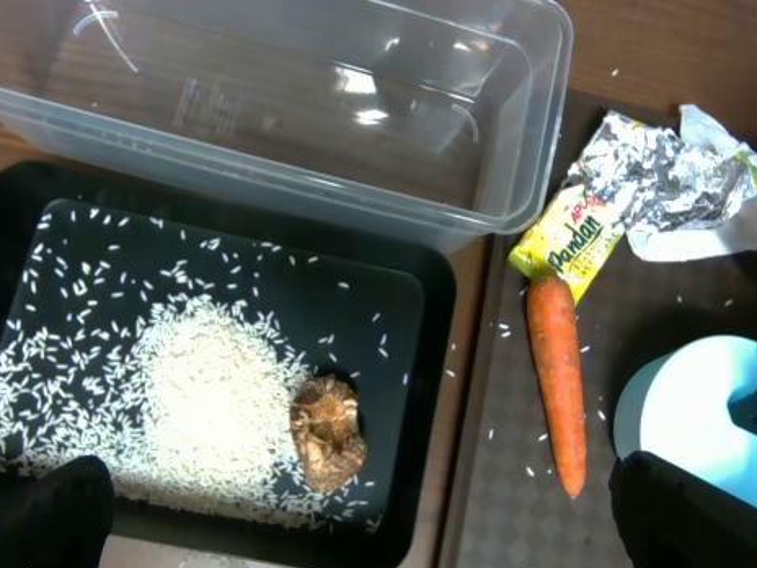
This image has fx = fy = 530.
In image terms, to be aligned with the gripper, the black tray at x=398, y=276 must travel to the left.
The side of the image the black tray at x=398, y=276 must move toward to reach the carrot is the right.
